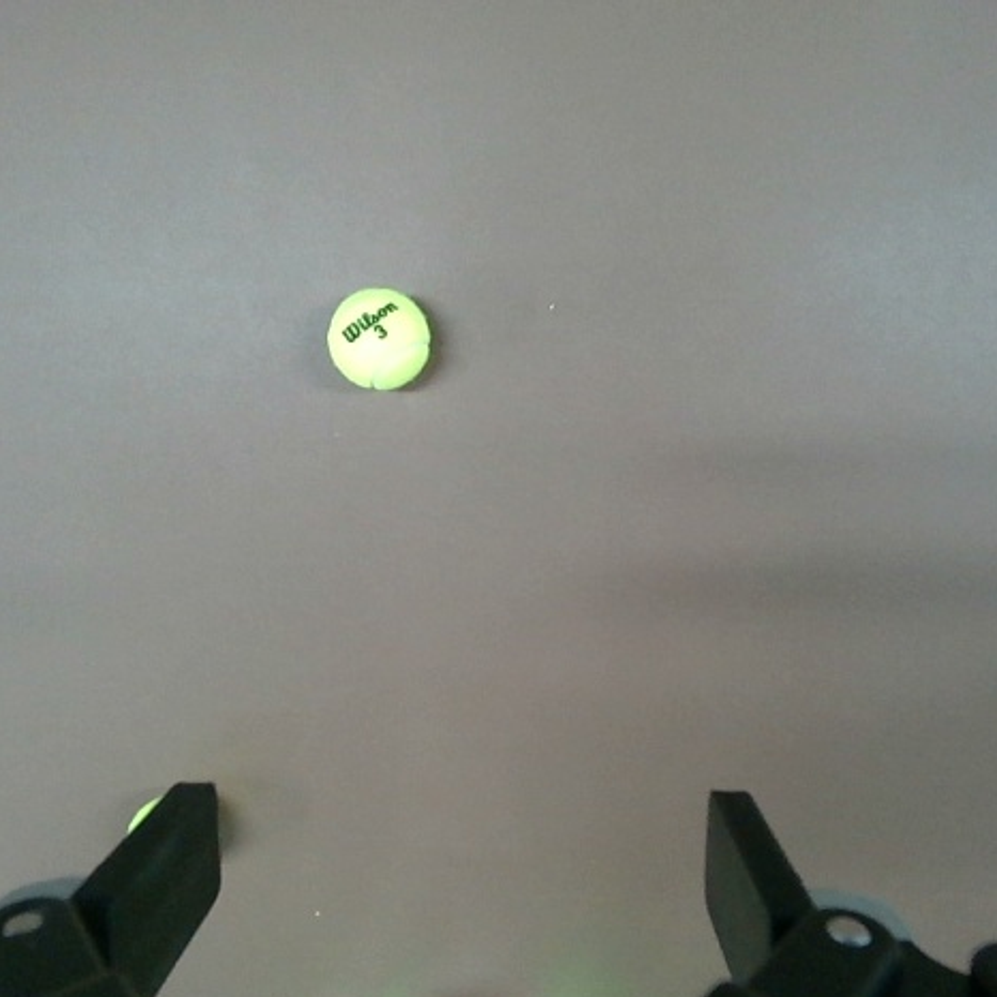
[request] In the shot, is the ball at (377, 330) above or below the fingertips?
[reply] above
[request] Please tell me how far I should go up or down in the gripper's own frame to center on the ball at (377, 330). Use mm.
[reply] 154 up
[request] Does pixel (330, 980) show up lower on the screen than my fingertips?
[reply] yes
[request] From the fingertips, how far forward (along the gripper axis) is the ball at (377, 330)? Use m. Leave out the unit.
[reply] 0.394
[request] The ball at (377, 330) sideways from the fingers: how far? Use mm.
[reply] 81 left
